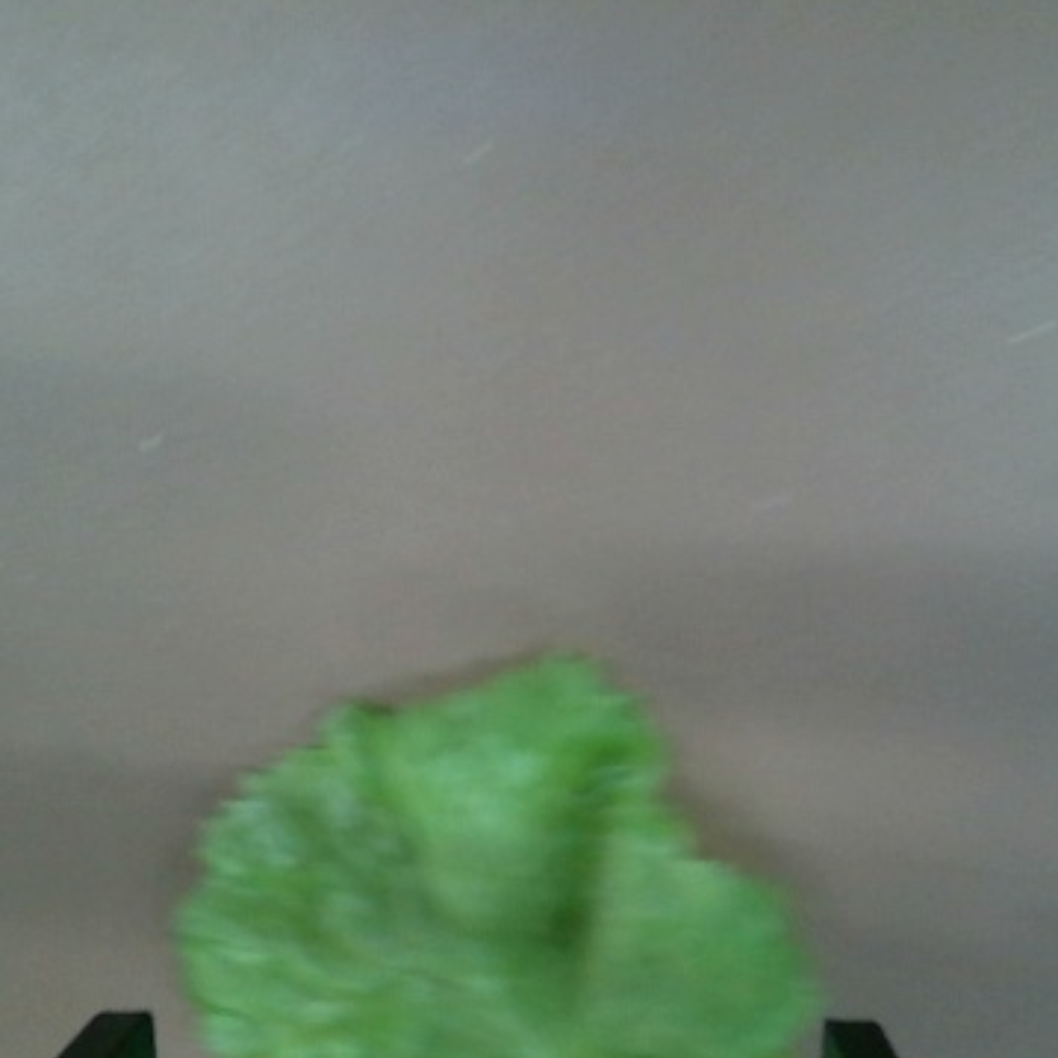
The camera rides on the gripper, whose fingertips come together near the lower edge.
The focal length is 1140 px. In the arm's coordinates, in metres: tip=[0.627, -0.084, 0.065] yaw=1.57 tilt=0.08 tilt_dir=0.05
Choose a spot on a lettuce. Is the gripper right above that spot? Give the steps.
Lettuce: at (511, 1015)
Spot straight below the gripper: (512, 895)
Gap right in the picture ≈ -0.001 m
Gap up in the picture ≈ -0.026 m
Picture right, in the arm's axes = (cos(yaw), sin(yaw)) = (cos(1.57), sin(1.57)) = (0.001, 1.000)
Picture up, in the arm's axes = (-sin(yaw), cos(yaw)) = (-1.000, 0.001)
Move = gap right × picture right + gap up × picture up = -0.001 × (0.001, 1.000) + (-0.026) × (-1.000, 0.001) = (0.026, -0.001) m
Goal = tip + move = (0.627, -0.084) + (0.026, -0.001) = (0.653, -0.085) m
Distance to move = √(0.026² + (-0.001)²) = 0.026 m
Lined up (within 0.02 m)? 0.026 ≥ 0.02, so no
